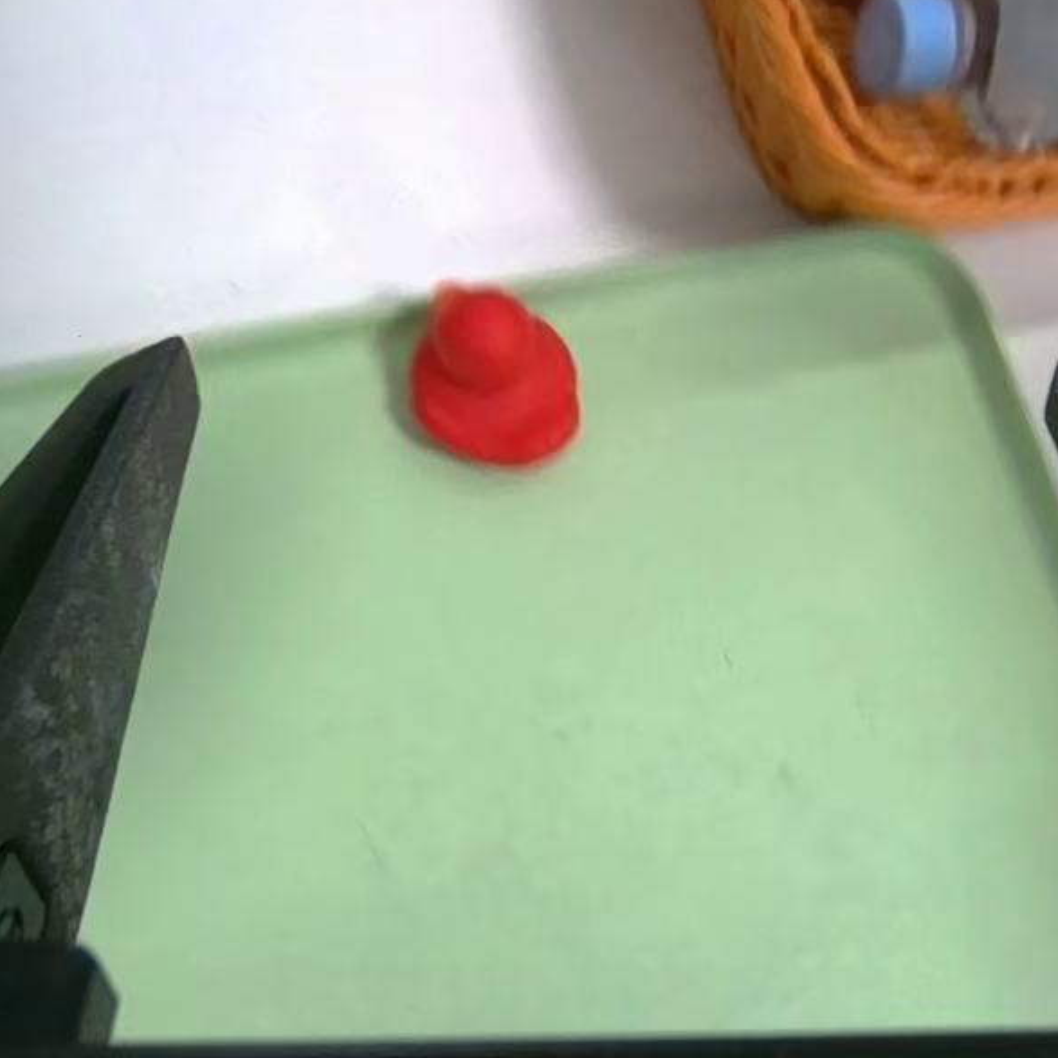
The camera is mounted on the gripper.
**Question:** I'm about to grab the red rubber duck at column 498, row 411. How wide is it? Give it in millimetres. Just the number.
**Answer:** 46

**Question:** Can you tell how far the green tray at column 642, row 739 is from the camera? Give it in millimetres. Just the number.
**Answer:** 314

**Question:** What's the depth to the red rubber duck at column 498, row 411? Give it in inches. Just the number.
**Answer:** 12

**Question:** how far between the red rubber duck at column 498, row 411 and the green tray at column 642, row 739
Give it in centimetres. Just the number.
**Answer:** 10

